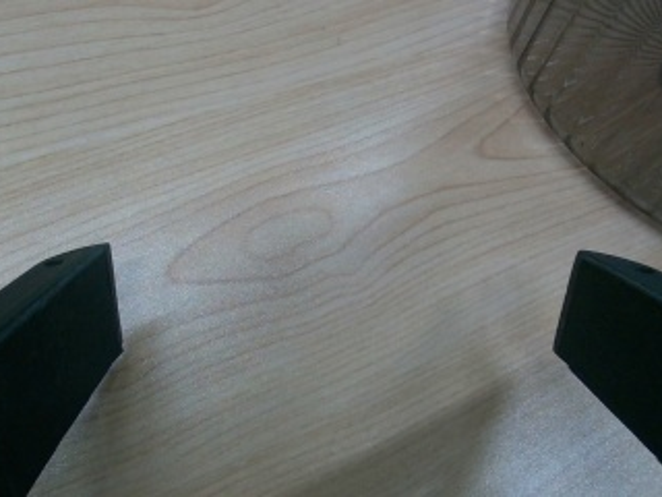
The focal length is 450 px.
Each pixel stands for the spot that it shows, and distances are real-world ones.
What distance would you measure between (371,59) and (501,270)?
8.4 cm

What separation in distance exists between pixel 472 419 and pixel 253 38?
5.22 inches

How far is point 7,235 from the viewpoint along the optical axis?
0.103 meters

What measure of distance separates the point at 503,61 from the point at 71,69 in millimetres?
145

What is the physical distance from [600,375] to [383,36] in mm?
129

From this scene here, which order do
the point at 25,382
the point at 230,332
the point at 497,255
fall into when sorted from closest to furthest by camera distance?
the point at 25,382, the point at 230,332, the point at 497,255

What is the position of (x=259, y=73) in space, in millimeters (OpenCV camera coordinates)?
(-23, -56, 143)

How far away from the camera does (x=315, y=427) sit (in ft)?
0.311

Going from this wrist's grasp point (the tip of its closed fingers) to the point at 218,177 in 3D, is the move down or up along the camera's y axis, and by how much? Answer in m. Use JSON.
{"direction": "up", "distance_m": 0.027}

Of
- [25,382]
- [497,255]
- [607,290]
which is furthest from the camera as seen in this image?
[497,255]

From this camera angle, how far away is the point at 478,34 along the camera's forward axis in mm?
170

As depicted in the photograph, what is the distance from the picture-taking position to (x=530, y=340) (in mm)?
113

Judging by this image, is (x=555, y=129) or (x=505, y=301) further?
(x=555, y=129)

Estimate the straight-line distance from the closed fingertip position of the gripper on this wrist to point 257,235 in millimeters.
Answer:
22

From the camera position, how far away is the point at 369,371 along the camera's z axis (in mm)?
103

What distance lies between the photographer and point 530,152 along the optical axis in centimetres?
14.5

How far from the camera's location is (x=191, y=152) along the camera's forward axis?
4.86 inches

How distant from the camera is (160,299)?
102mm

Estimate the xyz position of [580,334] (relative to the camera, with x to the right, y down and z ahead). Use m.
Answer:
(0.046, 0.016, 0.087)

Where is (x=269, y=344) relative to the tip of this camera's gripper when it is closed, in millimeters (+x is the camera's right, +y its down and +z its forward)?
(-15, 14, -12)

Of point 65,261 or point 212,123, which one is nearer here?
point 65,261

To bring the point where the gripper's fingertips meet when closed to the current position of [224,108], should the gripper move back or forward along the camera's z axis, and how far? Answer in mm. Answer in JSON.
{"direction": "forward", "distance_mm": 19}

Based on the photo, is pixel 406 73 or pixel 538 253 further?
pixel 406 73

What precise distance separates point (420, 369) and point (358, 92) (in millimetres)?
89

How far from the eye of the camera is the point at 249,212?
11.7cm

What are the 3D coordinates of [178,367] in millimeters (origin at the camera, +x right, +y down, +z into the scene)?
(-33, 26, 96)

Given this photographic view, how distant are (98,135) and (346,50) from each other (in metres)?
0.086
